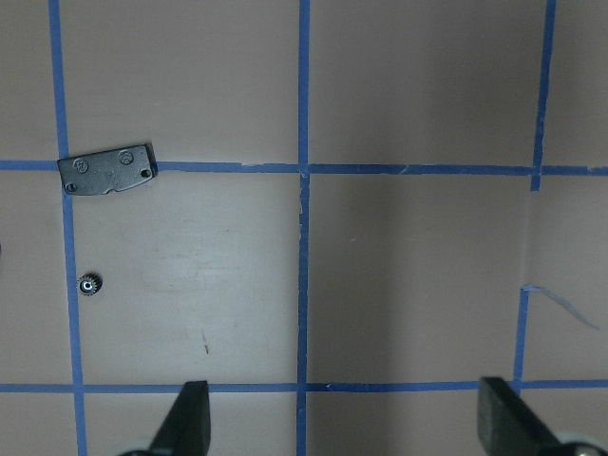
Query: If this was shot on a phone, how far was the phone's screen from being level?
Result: 9°
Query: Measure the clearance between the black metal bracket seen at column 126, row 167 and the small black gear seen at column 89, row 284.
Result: 8.2cm
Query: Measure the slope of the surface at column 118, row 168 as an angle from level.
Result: 2°
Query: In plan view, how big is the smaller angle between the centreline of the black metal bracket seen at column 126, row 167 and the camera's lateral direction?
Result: 11°
